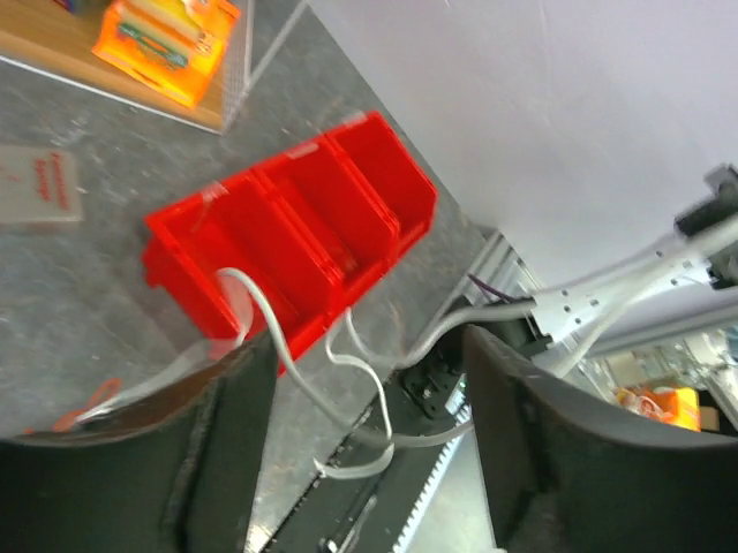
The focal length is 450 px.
> Work out whether the surface at (271, 101) or the surface at (507, 431) is the more distant one. Tell me briefly.
Farther: the surface at (271, 101)
> I'd like the distance from the camera to the surface at (144, 179). [inches] Answer in a sentence.
That's 17.8 in.
> Of the surface at (225, 85) and the surface at (129, 263), which is a longer way from the camera? Answer in a sentence.
The surface at (225, 85) sits farther back.
> What's the camera's distance to the surface at (358, 375) in inches? Answer in a sentence.
I'd say 20.6 in.
> Please report the distance between the lens and the surface at (532, 509). [inches] Tell me briefly.
About 3.3 in.
